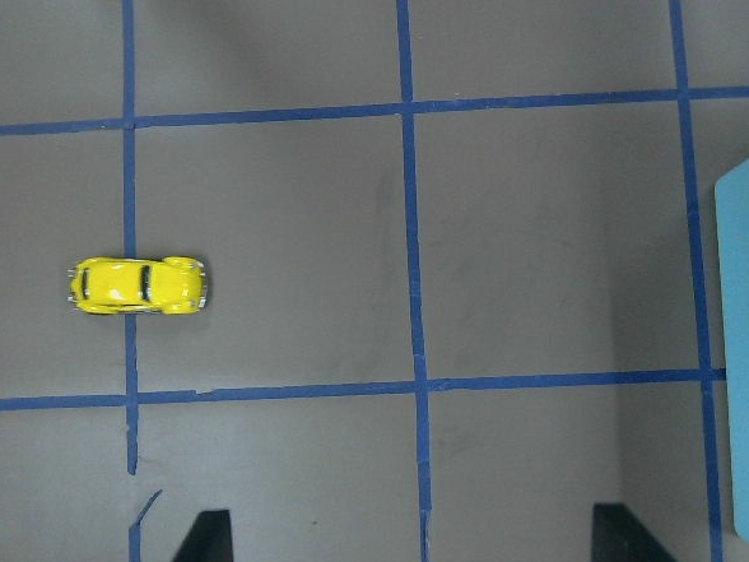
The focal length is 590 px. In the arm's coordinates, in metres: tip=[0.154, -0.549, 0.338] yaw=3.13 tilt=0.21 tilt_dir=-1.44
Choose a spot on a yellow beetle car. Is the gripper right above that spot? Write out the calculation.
Yellow beetle car: at (108, 286)
Spot straight below the gripper: (394, 420)
Gap right in the picture ≈ -0.230 m
Gap up in the picture ≈ 0.113 m
Picture right, in the arm's axes = (cos(yaw), sin(yaw)) = (cos(3.13), sin(3.13)) = (-1.000, 0.012)
Picture up, in the arm's axes = (-sin(yaw), cos(yaw)) = (-0.012, -1.000)
Move = gap right · picture right + gap up · picture up = -0.230 · (-1.000, 0.012) + 0.113 · (-0.012, -1.000) = (0.229, -0.116) m
New position = tip + move = (0.154, -0.549) + (0.229, -0.116) = (0.383, -0.665) m
Distance to move = √(0.229² + (-0.116)²) = 0.257 m
Lined up (within 0.02 m)? 0.257 ≥ 0.02, so no
